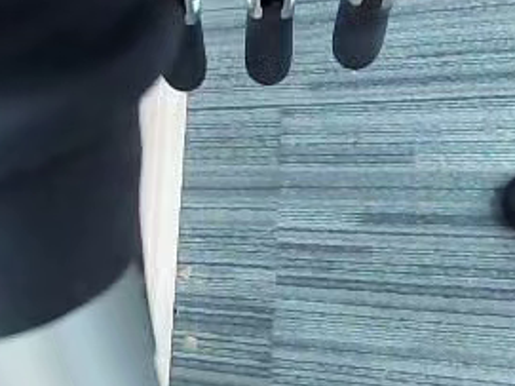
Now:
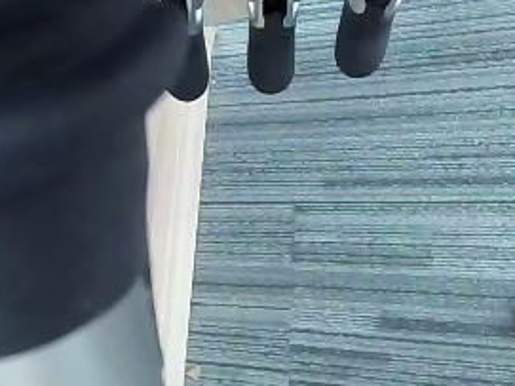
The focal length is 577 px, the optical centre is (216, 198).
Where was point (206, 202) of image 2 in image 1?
[193, 109]
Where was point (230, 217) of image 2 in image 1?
[217, 123]
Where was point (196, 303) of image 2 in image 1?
[186, 207]
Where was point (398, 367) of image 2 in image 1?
[380, 259]
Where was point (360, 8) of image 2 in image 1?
on the gripper
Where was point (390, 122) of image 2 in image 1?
hidden
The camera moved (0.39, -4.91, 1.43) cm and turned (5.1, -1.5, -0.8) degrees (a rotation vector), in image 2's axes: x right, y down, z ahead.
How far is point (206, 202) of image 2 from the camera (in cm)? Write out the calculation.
Match in image 1: (193, 109)
Lens distortion: small
Corrected for the turn = (193, 109) rotated by (-5.1, 1.5, 0.8) degrees = (209, 161)
Parallax in y = 161 - 202 = -41 px
Pixels from centre = 161 - 198 = -37 px
Depth = (focal length * move down - pixels from centre * move ahead) / parallax = (577 * (-4.91) - (-37) * 1.43) / (-41) = (-2833.07 - (-52.91)) / (-41) = -2780.16 / (-41) = 67.8 cm
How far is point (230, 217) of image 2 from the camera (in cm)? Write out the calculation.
Match in image 1: (217, 123)
Lens distortion: small
Corrected for the turn = (217, 123) rotated by (-5.1, 1.5, 0.8) degrees = (233, 175)
Parallax in y = 175 - 217 = -42 px
Pixels from centre = 175 - 198 = -23 px
Depth = (focal length * move down - pixels from centre * move ahead) / parallax = (577 * (-4.91) - (-23) * 1.43) / (-42) = (-2833.07 - (-32.89)) / (-42) = -2800.18 / (-42) = 66.7 cm
